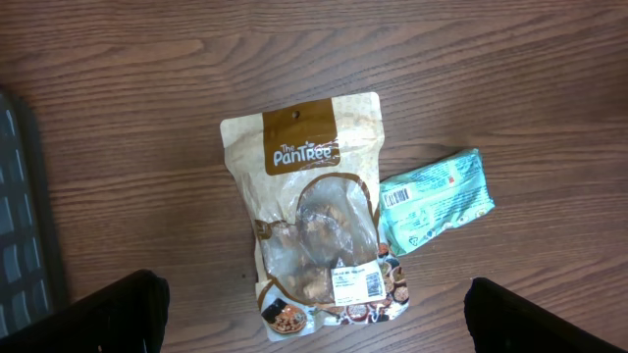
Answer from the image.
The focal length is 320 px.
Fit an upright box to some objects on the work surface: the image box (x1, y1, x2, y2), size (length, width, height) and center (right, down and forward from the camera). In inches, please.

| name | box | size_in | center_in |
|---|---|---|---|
| brown snack pouch | [221, 93, 408, 340] | [8.6, 5.8, 1.6] | [0.1, 1.6, 12.3] |
| light blue packet | [380, 149, 495, 255] | [4.4, 3.0, 1.5] | [4.7, 1.0, 12.8] |

